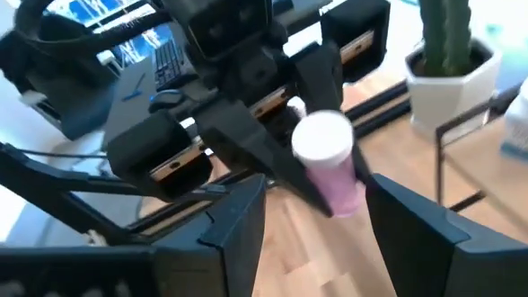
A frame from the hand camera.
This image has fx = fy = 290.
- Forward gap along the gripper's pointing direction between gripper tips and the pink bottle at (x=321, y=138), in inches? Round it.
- around 1 inch
